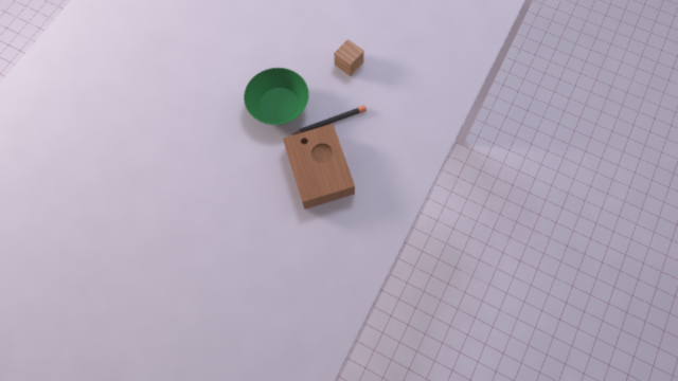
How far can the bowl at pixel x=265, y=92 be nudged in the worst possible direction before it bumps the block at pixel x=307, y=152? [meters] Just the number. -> 0.024
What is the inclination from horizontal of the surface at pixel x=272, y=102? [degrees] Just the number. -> 0
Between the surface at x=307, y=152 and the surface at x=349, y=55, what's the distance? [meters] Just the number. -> 0.186
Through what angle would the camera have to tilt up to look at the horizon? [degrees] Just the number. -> 70
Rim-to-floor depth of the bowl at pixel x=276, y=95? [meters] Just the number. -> 0.031
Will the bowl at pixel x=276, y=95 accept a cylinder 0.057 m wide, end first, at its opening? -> yep
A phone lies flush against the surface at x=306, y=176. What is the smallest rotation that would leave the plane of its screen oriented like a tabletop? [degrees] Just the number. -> 0
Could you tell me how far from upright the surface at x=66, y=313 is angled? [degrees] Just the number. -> 90
